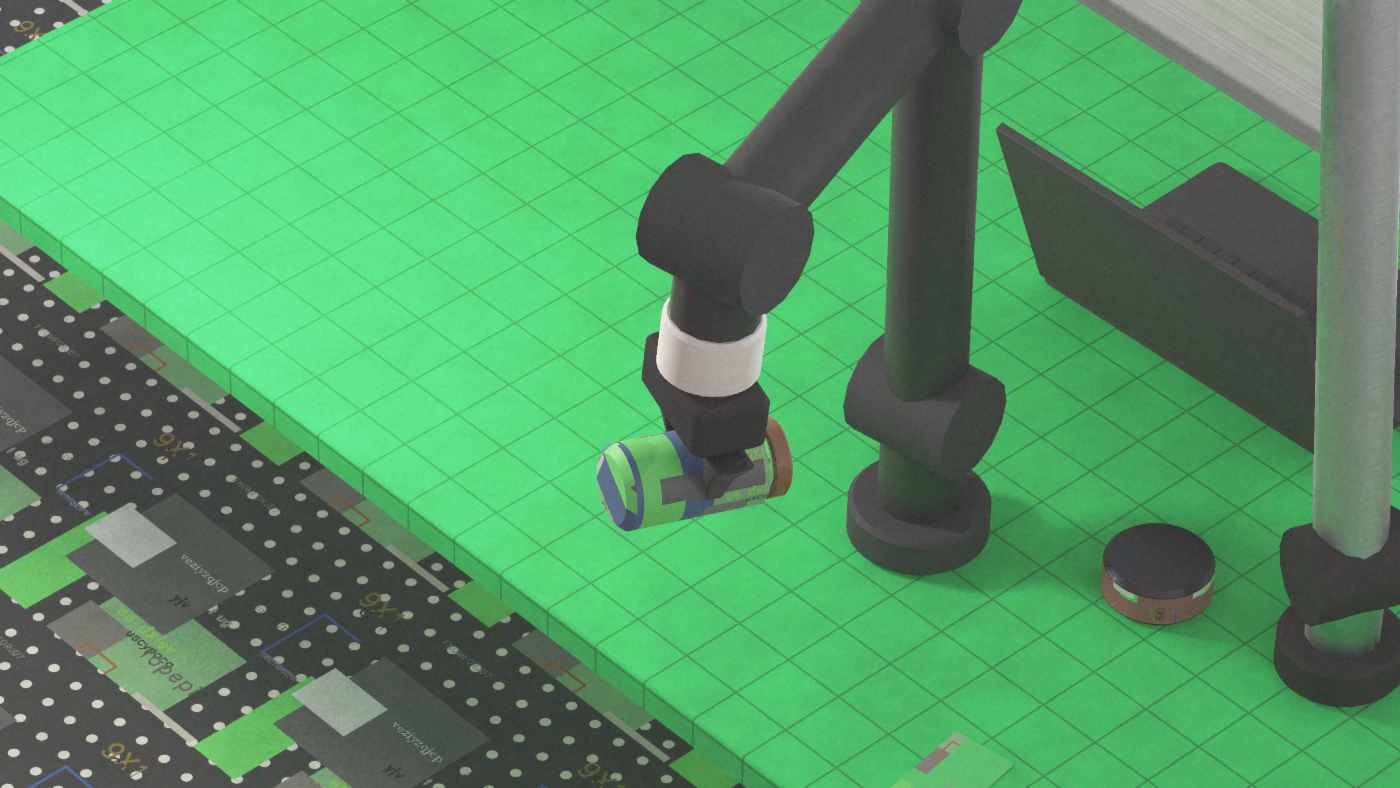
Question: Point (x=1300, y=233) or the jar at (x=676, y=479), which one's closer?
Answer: jar at (x=676, y=479)

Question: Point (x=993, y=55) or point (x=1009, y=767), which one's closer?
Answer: point (x=1009, y=767)

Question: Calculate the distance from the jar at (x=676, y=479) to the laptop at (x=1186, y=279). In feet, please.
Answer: 2

